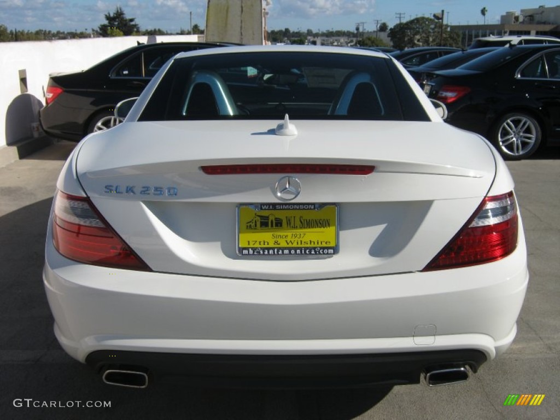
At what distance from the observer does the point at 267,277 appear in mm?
2242

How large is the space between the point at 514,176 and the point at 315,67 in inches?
189

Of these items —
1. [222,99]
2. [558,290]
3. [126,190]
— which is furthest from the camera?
[558,290]

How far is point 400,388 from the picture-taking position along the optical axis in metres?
3.07

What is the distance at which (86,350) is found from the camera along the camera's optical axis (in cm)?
235

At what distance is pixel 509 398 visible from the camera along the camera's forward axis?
9.68ft

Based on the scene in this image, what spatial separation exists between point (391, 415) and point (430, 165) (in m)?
1.25

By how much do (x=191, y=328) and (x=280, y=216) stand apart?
518mm

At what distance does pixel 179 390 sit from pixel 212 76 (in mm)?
1704

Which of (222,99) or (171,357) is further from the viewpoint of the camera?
(222,99)

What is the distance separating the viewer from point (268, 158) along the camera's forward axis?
2205mm

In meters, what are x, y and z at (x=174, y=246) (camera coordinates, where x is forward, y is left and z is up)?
(2.25, 0.39, -0.13)

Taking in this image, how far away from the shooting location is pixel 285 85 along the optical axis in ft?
12.7

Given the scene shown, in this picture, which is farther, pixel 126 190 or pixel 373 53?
pixel 373 53

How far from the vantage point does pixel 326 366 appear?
2242 millimetres

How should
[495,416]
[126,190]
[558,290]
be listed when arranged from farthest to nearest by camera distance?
[558,290]
[495,416]
[126,190]

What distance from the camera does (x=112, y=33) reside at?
35688mm

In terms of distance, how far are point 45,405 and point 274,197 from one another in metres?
1.62

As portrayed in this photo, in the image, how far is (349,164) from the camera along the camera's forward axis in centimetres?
221

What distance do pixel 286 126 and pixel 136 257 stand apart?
2.59ft

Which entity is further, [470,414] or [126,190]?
[470,414]

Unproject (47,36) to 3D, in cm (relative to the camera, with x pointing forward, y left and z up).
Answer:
(3666, 1389, 1033)

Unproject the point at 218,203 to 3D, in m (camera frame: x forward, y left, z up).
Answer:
(2.23, 0.22, 0.02)
